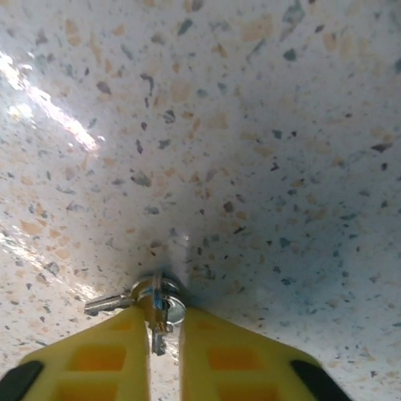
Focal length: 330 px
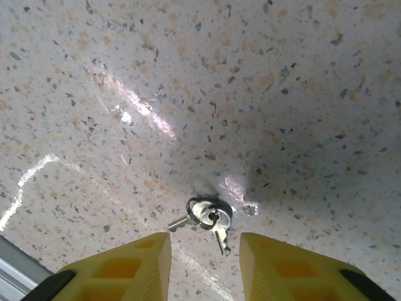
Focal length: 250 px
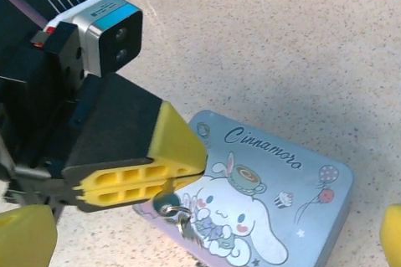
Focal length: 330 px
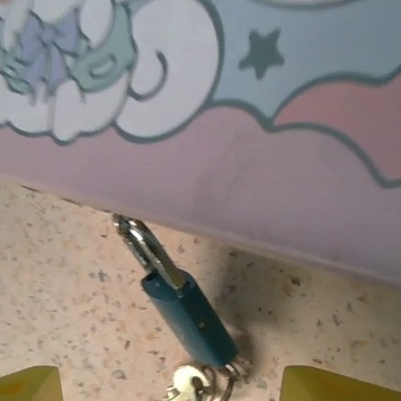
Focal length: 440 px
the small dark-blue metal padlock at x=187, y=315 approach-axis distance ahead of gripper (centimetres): 2.2
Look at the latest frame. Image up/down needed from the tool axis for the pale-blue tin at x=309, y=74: up
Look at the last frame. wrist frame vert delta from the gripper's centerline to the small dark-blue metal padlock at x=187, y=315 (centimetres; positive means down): -0.2
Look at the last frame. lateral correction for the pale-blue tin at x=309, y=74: right
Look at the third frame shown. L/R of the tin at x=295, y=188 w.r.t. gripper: right
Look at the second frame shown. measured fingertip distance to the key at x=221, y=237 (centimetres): 2.4
